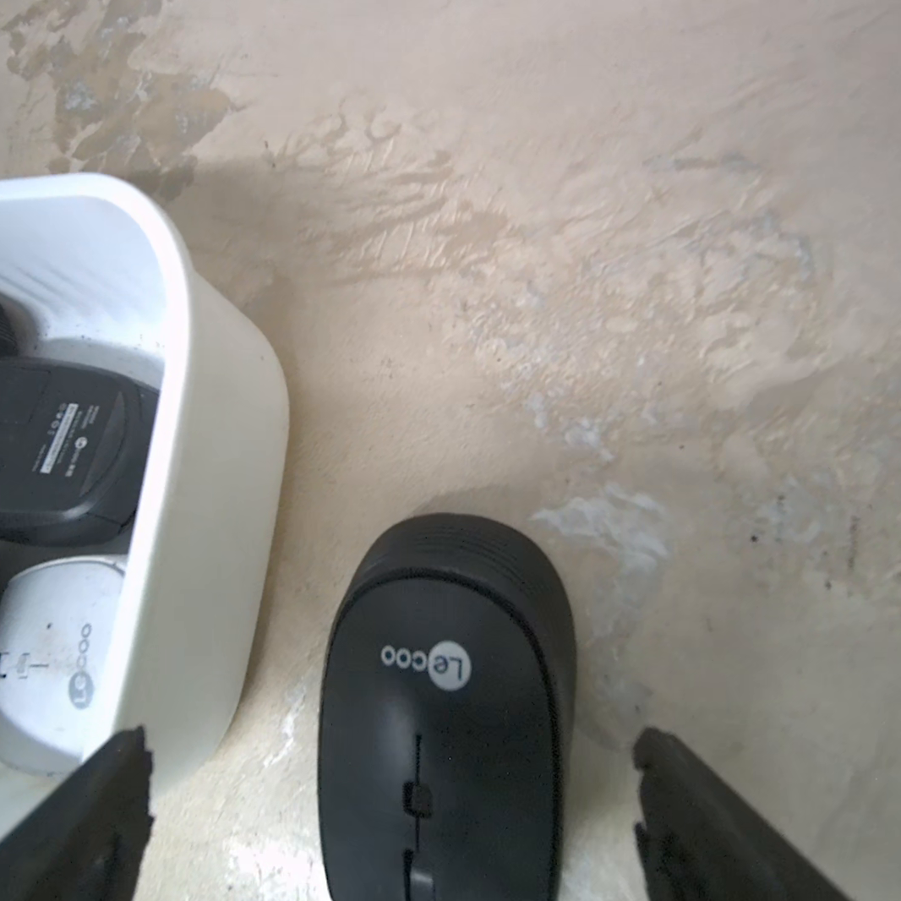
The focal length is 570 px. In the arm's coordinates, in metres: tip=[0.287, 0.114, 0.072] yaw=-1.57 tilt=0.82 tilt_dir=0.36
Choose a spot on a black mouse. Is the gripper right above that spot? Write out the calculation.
Black mouse: pixel (449, 674)
Spot straight below the gripper: (444, 741)
Gap right in the image ≈ 0.002 m
Gap up in the image ≈ 0.013 m
Image right, in the arm's axes = (cos(yaw), sin(yaw)) = (cos(-1.57), sin(-1.57)) = (0.001, -1.000)
Image up, in the arm's axes = (-sin(yaw), cos(yaw)) = (1.000, 0.001)
Move = gap right × image right + gap up × image up = 0.002 × (0.001, -1.000) + 0.013 × (1.000, 0.001) = (0.013, -0.002) m
New position = tip + move = (0.287, 0.114) + (0.013, -0.002) = (0.300, 0.112) m
Distance to move = √(0.013² + (-0.002)²) = 0.013 m
Lined up (within 0.02 m)? 0.013 < 0.02, so yes
